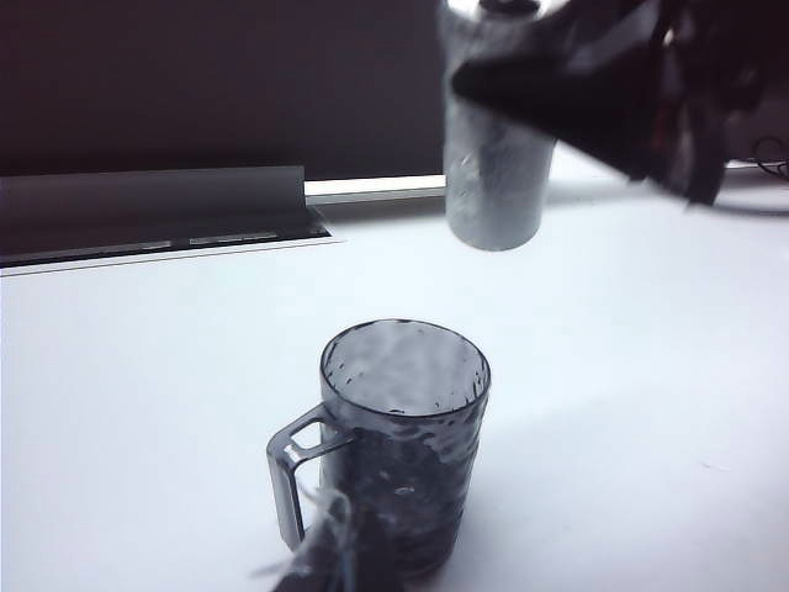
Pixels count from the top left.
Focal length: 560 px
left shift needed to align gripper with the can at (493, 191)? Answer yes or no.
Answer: no
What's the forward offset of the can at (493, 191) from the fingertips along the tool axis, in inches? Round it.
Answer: 8 in
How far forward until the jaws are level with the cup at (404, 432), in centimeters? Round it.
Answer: 10 cm
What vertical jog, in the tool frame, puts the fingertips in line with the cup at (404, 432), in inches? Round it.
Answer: 3 in down
